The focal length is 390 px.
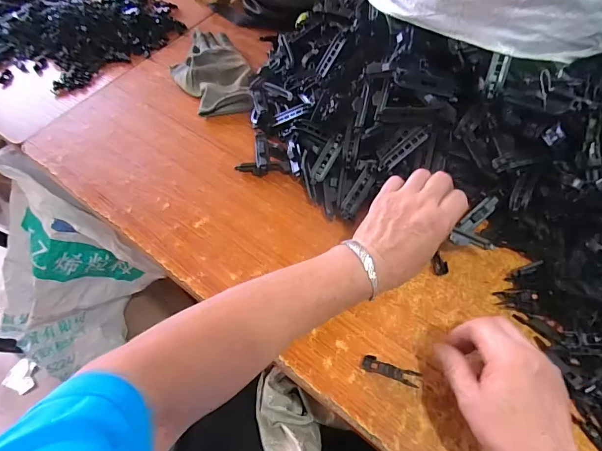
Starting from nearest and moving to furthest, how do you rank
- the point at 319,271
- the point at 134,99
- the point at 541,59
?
the point at 319,271 < the point at 541,59 < the point at 134,99

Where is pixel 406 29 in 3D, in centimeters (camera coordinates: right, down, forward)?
(12.9, -24.1, 47.9)

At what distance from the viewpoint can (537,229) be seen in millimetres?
436

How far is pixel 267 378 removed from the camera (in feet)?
1.675

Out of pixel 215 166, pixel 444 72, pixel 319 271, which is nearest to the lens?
pixel 319 271

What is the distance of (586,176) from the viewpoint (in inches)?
16.33

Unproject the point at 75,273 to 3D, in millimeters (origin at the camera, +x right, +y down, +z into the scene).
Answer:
(-486, 103, 817)

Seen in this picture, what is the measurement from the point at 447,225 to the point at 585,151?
0.180 meters

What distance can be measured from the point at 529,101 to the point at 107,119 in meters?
0.584

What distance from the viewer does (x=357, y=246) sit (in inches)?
14.80

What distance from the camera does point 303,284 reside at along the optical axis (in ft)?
1.099

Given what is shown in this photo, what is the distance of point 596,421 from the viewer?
34.9cm

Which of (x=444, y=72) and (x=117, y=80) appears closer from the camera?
(x=444, y=72)

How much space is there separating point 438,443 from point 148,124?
0.560 metres

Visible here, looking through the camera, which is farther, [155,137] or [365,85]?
[155,137]

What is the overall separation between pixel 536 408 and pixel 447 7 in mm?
404

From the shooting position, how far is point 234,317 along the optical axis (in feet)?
0.963

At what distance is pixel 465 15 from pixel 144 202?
449mm

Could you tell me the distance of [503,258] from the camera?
0.442 m

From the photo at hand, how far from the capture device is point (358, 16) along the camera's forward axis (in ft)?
1.716

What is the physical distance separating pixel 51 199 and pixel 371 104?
0.603 meters

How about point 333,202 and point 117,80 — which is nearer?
point 333,202

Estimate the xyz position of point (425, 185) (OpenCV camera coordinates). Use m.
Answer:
(0.125, -0.040, 0.393)
